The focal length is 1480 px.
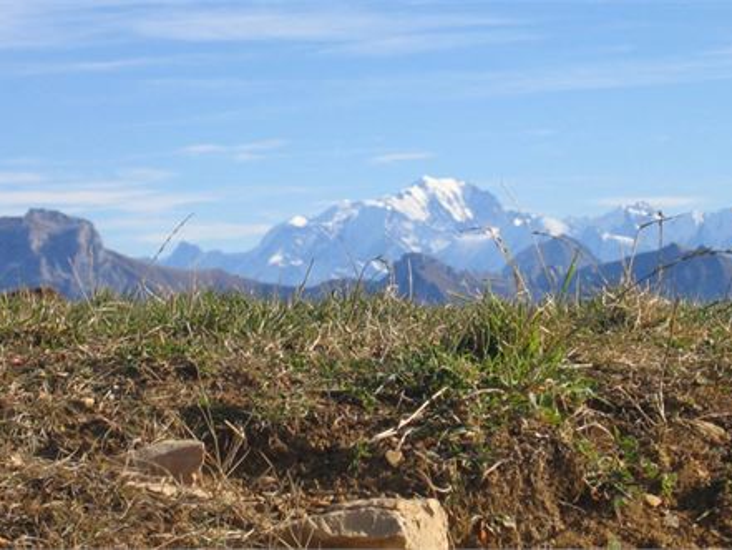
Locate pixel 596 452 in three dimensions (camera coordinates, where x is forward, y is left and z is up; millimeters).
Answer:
(5293, -823, -634)

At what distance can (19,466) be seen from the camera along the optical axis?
16.5 ft

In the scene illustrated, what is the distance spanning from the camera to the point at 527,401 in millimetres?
5435

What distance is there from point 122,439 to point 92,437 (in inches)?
4.2

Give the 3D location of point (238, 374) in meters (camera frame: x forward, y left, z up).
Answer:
(5.77, 0.50, -0.39)

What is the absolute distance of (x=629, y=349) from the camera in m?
6.12

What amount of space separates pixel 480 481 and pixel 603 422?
63cm

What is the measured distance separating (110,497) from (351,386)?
111 cm

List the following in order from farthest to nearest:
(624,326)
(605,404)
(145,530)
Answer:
(624,326) > (605,404) > (145,530)

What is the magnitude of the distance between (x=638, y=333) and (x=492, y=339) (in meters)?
1.01

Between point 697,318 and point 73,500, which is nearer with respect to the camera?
point 73,500

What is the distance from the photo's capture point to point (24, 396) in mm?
5512

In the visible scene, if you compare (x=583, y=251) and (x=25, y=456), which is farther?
(x=583, y=251)

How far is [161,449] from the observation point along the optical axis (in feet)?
17.0

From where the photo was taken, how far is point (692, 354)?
6.08 metres

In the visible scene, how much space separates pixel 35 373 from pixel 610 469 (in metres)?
2.22

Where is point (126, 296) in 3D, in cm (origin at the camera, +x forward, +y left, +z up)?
(760, 124, -11)

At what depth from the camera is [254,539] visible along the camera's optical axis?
4813mm

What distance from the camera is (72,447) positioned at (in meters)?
5.27

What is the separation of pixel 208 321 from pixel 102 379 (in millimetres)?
974

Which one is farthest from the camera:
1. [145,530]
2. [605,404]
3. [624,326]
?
[624,326]

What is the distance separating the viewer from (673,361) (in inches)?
234

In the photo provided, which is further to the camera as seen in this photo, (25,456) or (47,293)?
(47,293)
